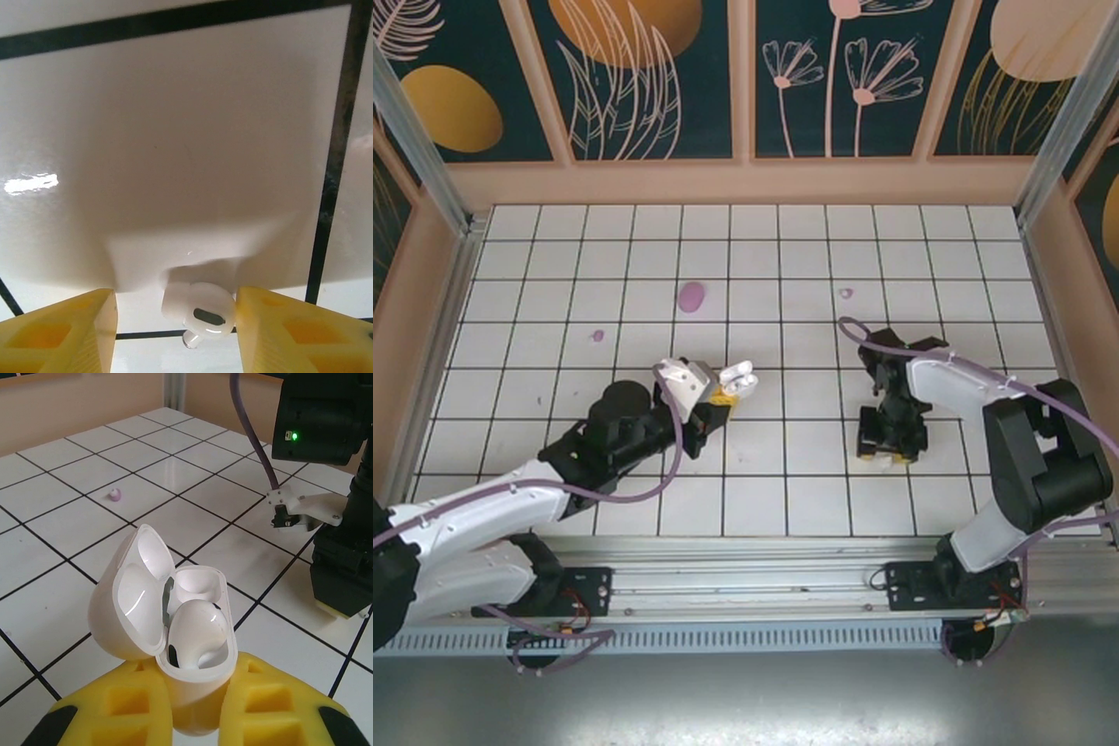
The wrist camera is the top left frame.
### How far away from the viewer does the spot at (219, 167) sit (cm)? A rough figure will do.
About 7cm from the camera.

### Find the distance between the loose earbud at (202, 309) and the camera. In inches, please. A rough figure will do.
I'd estimate 3in.

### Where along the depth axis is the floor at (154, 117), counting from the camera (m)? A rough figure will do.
It's 0.07m away.

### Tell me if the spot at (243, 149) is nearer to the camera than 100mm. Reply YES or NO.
YES

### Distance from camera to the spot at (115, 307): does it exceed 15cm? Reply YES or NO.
NO

